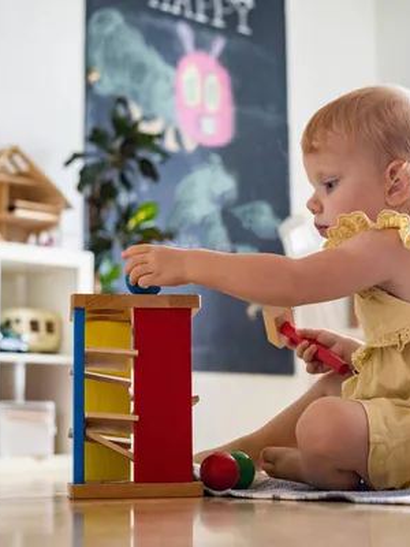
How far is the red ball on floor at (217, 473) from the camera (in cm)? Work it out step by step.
Edges: (199, 472), (239, 472)
Physical span ~ 4.8 cm
Span in the image = 239 - 199 = 40 px
Focal length ~ 1040 px
Distance from the camera = focal length * physical span / span in the image = 1040 * 4.8 / 40 = 124.8 cm
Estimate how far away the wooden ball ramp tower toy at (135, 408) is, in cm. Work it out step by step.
Edges: (135, 294), (135, 497)
Physical span ~ 22.8 cm
Span in the image = 497 - 294 = 203 px
Distance from the camera = focal length * physical span / span in the image = 1040 * 22.8 / 203 = 116.8 cm
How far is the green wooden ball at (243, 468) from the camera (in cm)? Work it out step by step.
Edges: (241, 451), (244, 489)
Physical span ~ 4.7 cm
Span in the image = sqrt((244 - 241)**2 + (489 - 451)**2) = 38 px
Distance from the camera = focal length * physical span / span in the image = 1040 * 4.7 / 38 = 128.6 cm
